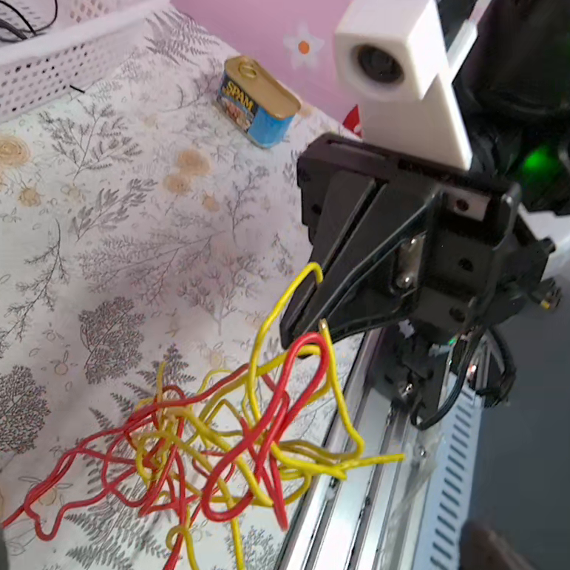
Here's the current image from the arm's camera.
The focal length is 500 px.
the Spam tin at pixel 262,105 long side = 9.5 cm
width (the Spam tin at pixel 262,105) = 6.7 cm
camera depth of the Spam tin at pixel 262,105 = 57.0 cm
